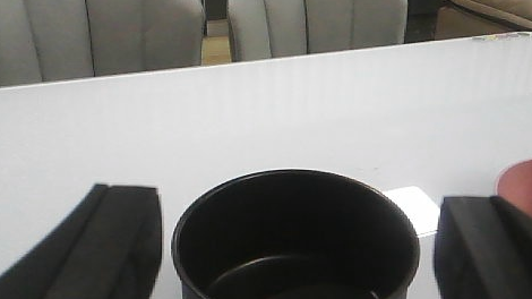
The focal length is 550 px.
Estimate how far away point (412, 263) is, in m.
0.360
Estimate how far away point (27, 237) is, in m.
0.505
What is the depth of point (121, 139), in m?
0.674
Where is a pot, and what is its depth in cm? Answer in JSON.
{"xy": [295, 261], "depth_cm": 47.6}
